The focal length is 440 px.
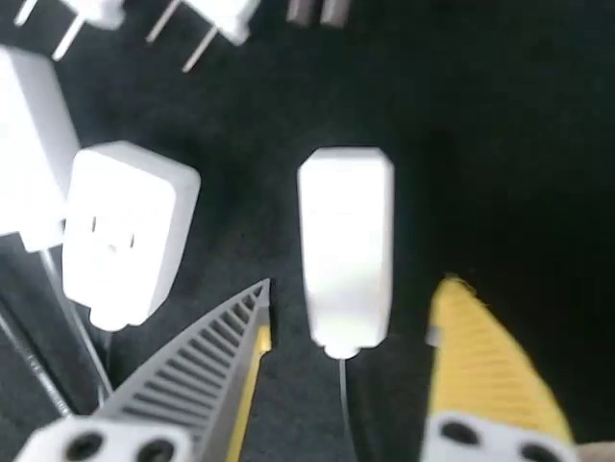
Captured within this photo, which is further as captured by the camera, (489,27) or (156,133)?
(156,133)

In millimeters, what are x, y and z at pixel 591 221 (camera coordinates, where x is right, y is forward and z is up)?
(84, 125, 1)

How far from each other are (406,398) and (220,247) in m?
0.079

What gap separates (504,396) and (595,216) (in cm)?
6.9

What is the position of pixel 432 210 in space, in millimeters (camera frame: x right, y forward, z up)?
(41, 131, 5)

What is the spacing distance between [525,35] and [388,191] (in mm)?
57

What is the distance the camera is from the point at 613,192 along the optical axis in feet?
0.401

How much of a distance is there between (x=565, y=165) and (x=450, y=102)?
0.119 ft

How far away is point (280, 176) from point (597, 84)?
0.091 meters

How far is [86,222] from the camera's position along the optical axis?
4.99 inches

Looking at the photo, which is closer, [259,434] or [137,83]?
[137,83]

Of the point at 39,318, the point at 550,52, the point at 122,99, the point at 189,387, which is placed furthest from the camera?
the point at 39,318

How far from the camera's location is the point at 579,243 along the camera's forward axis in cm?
12.6

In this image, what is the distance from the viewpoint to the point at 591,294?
0.129 meters

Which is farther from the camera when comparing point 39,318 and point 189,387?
point 39,318

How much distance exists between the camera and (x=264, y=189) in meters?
0.138

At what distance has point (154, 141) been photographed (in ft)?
0.460

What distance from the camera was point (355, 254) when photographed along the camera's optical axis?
4.48 inches

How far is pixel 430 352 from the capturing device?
141mm

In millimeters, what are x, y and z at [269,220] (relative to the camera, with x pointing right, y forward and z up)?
(-9, 140, 1)

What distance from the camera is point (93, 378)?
0.163 meters

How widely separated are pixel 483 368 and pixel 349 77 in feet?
0.276

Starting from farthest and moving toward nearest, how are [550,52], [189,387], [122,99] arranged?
[122,99], [550,52], [189,387]
